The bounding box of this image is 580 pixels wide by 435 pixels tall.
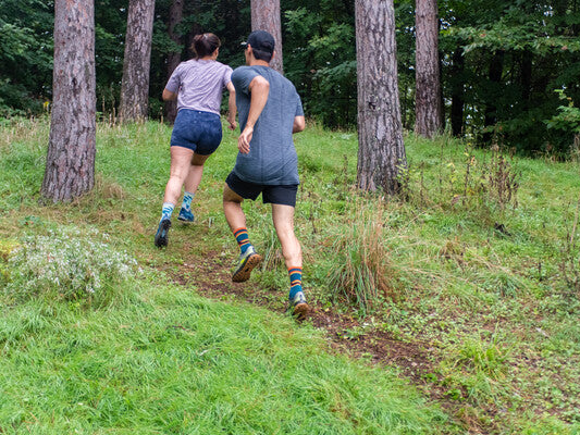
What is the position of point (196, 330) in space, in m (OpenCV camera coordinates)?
(-0.66, 0.79, 3.80)

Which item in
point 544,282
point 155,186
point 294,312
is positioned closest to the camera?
point 294,312

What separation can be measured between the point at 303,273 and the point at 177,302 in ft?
4.65

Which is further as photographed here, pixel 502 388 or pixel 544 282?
pixel 544 282

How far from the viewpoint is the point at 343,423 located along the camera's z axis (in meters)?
2.97

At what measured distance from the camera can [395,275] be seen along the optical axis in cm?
502

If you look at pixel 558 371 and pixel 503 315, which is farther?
pixel 503 315

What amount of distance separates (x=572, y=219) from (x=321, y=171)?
377cm

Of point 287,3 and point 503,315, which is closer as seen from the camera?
point 503,315

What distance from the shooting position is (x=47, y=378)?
311 cm

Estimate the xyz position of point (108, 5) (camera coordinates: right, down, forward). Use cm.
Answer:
(-599, -697, 1777)

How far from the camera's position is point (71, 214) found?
626cm

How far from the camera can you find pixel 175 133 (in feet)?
19.3

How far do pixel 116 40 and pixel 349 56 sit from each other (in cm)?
814

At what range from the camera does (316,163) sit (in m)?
9.08

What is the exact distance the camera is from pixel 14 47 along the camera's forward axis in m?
12.5

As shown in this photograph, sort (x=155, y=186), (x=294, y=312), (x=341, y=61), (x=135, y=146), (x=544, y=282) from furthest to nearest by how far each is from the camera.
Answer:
(x=341, y=61) > (x=135, y=146) > (x=155, y=186) > (x=544, y=282) > (x=294, y=312)

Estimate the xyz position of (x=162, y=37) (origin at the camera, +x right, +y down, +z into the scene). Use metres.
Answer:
(-4.13, -5.84, 17.51)

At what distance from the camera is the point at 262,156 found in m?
4.24

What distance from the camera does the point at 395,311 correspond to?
4.63 metres

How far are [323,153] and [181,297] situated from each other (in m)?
6.31

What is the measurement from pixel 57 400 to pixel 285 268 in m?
2.74

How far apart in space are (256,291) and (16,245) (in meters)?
2.24
